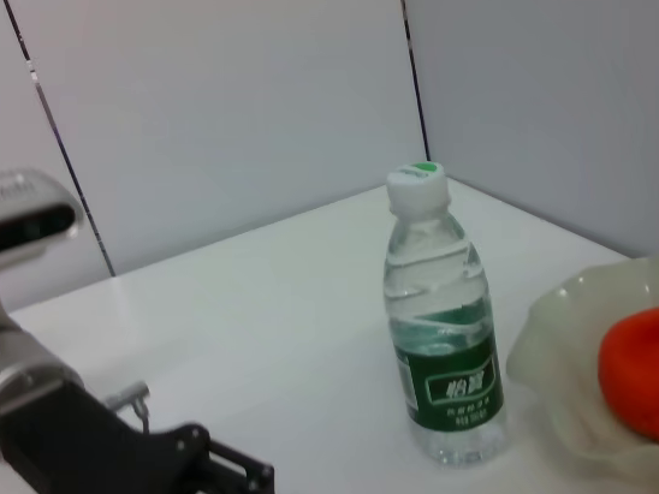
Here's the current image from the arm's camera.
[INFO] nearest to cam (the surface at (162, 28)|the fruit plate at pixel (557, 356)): The fruit plate at pixel (557, 356).
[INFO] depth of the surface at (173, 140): 805 mm.
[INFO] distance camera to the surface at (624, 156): 580 mm.
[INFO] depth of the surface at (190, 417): 540 mm.
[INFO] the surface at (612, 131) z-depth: 584 mm.
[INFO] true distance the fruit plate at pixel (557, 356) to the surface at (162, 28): 529 mm.
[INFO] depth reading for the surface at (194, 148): 815 mm.
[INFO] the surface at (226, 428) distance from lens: 518 mm.
